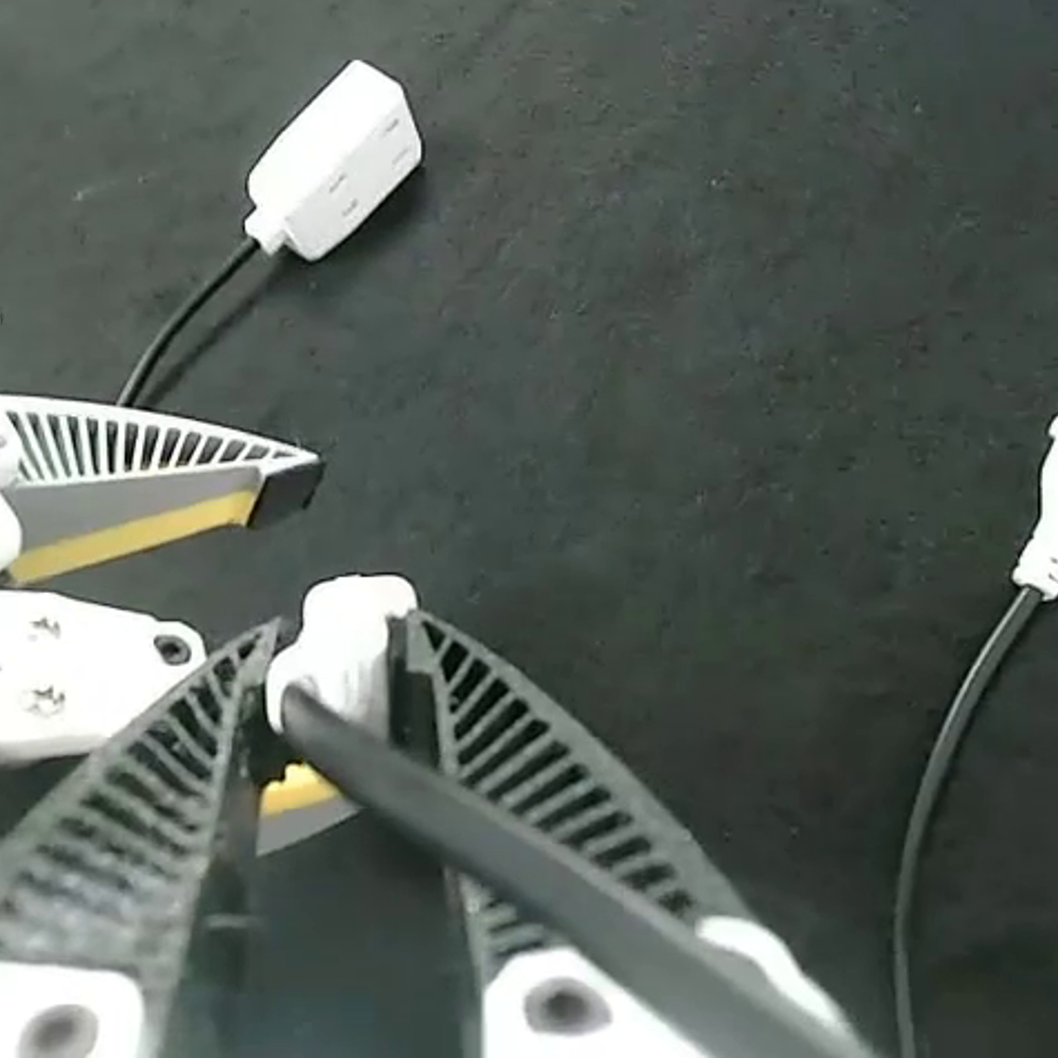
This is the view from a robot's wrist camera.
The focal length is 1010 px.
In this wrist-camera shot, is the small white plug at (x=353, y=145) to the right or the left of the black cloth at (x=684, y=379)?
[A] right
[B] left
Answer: B
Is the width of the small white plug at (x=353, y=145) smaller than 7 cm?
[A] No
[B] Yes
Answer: B
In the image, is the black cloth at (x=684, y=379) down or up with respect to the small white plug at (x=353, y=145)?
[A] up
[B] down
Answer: B
